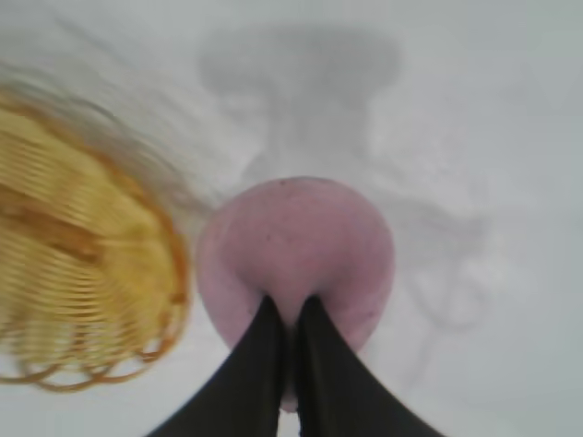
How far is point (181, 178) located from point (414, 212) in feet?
0.428

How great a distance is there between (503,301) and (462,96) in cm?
11.5

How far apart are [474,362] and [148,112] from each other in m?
0.229

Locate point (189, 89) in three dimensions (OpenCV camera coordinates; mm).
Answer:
(-55, -70, 255)

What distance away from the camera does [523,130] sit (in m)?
0.251

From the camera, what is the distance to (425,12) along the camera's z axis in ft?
0.817

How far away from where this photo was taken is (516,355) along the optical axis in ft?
0.883

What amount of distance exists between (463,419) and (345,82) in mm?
203

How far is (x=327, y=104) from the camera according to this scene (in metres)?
0.255

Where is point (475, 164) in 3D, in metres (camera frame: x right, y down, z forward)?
(0.099, -0.029, 0.254)

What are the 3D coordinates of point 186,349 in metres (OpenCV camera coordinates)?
(-0.061, 0.077, 0.279)

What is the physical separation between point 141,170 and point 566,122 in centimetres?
23.0

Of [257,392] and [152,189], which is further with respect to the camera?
[152,189]

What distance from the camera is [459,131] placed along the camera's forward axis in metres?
0.251

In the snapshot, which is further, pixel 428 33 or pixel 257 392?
pixel 428 33

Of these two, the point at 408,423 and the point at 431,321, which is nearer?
the point at 408,423

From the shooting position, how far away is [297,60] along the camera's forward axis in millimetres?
253

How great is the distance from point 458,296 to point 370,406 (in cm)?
20.8

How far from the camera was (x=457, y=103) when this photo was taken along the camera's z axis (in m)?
0.250

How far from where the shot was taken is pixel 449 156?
254 mm

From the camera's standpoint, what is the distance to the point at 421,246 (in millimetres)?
263
